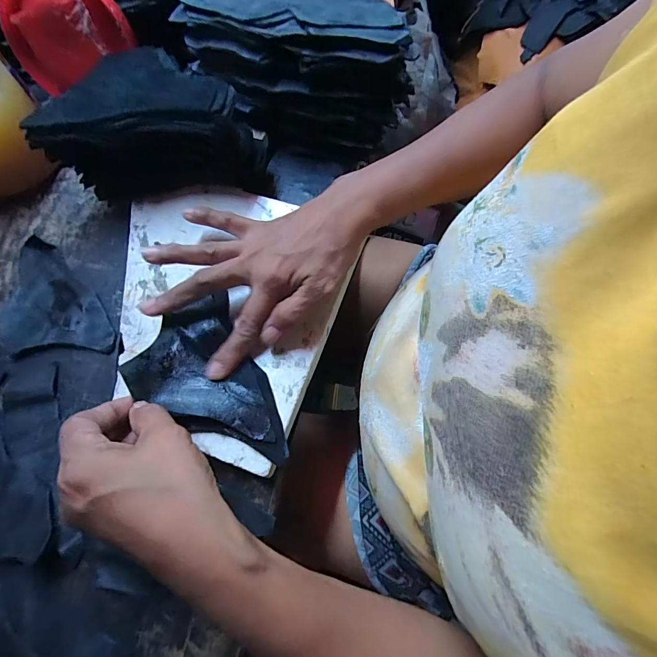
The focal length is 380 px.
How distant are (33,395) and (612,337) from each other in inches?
15.32

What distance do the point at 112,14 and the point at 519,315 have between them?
45.8 cm

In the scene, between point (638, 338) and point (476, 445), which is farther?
point (476, 445)

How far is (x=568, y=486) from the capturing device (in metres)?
0.13

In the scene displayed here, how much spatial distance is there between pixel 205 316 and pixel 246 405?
3.13 inches

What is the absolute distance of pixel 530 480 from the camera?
13.9cm

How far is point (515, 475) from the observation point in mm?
144

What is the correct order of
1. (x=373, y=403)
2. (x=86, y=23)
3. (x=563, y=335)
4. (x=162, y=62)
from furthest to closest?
(x=86, y=23), (x=162, y=62), (x=373, y=403), (x=563, y=335)

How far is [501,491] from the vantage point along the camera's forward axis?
14.6cm

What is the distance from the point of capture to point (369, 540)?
0.34 metres

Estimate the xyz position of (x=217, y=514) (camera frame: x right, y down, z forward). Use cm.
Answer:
(-5.7, 9.6, 20.3)

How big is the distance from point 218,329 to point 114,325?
0.11 metres

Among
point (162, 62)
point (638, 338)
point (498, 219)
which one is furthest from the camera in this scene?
point (162, 62)

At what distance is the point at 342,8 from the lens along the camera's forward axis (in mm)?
317

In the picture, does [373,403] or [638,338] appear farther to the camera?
[373,403]

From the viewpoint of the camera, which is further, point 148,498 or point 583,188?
point 148,498

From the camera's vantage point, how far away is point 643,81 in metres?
0.12

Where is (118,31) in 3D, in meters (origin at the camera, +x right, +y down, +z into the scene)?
(-0.203, -0.289, 0.365)

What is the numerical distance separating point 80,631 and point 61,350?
0.663ft

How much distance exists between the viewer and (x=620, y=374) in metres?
0.12

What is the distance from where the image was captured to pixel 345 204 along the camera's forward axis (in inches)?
11.18

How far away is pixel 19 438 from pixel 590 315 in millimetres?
386

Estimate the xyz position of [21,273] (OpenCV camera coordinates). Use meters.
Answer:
(-0.283, -0.052, 0.359)
